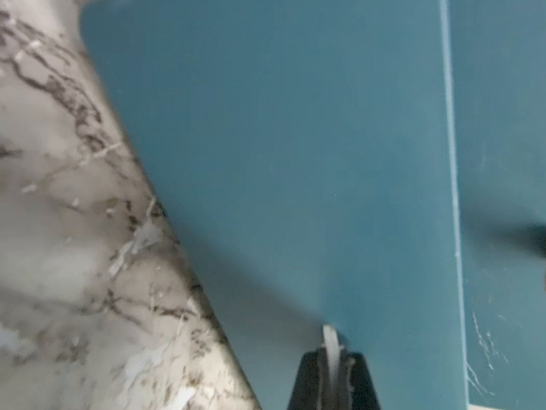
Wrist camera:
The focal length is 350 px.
> From the camera, how far is the point at (188, 65)? A rough figure will do. Say it as you would aloud.
Eight centimetres.
> The point at (14, 394) is how far from the camera? A rough figure will do. Say it as you would aloud.
Eight centimetres.
> Compute the depth of the point at (36, 118) in camera coordinates. A rough figure will do. Say it as you would aloud.
Eight centimetres.
> The point at (36, 118) to the point at (197, 335), how far? A rough figure will do. Say it as you would aloud.
Eight centimetres.
> camera to the point at (352, 200) longer than camera to the point at (155, 209)? Reply YES or NO.
NO.
> Depth reading at the point at (197, 335)? A rough figure will do. Say it as you would aloud.
Thirteen centimetres.
> Find the distance between the point at (186, 332) and the camera. A rough figure will do. Say it as you would aloud.
Twelve centimetres.
